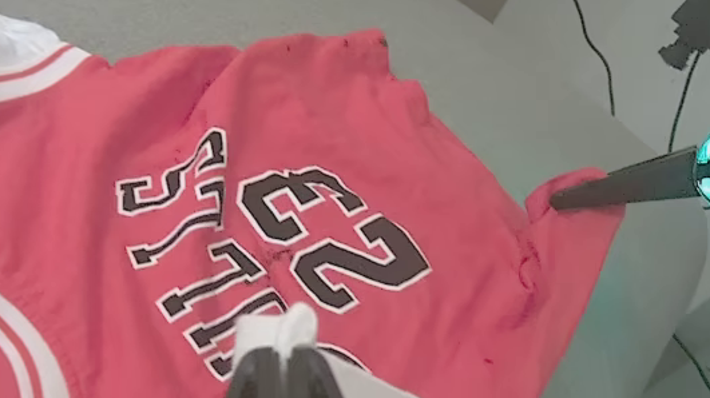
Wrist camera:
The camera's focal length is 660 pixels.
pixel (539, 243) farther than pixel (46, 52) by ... 6.8 cm.
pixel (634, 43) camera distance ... 102.4 cm.
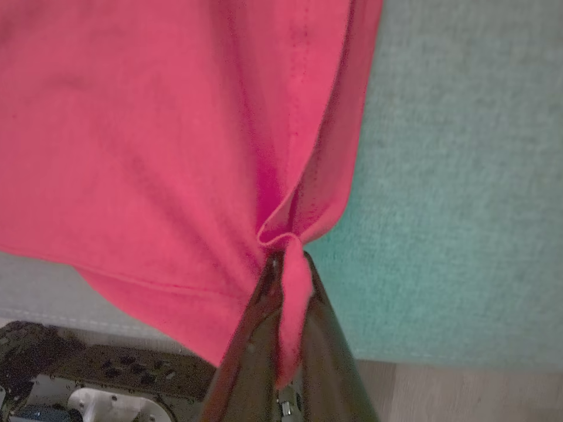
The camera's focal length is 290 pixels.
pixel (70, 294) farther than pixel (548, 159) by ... 6.3 cm.
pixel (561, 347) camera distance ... 11.0 cm.
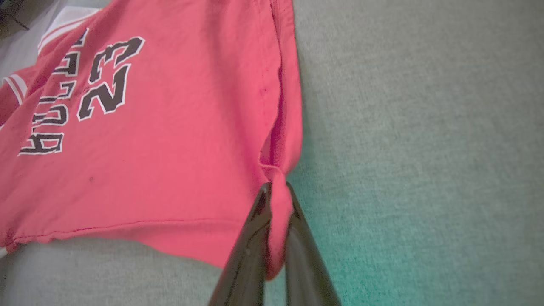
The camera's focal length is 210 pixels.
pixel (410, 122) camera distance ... 13.3 cm.
